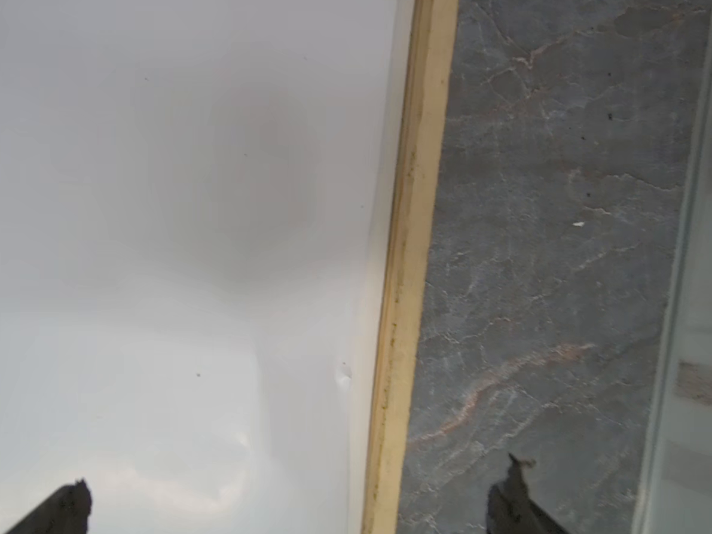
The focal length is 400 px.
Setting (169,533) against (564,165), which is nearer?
(169,533)

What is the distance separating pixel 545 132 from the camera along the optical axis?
25.7cm

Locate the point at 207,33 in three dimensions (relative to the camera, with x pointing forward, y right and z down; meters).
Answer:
(0.163, -0.062, -0.091)

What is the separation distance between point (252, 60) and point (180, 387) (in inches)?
5.41

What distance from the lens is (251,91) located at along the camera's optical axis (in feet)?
0.568

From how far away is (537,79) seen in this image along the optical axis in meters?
0.251

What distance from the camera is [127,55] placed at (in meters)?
0.148

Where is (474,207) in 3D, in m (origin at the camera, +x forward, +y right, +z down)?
(0.237, 0.062, -0.030)

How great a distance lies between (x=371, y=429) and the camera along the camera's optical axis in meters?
0.204

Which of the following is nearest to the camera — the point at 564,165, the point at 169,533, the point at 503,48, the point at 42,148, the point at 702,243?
the point at 42,148

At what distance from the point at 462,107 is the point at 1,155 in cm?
21.2

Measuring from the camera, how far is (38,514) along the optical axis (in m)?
0.067

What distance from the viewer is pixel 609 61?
0.276 m

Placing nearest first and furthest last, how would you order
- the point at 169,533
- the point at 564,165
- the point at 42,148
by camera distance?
the point at 42,148 → the point at 169,533 → the point at 564,165

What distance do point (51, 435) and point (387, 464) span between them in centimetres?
15.0

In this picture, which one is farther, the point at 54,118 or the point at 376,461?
the point at 376,461

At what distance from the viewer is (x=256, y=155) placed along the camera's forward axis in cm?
17.6

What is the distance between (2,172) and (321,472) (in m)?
0.188

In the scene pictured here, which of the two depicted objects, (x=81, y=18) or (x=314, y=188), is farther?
(x=314, y=188)

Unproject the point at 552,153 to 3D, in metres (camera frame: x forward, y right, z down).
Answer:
(0.260, 0.109, -0.061)

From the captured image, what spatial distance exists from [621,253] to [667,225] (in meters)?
0.045

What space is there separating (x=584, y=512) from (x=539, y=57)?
0.898ft

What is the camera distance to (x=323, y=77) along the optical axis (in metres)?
0.189
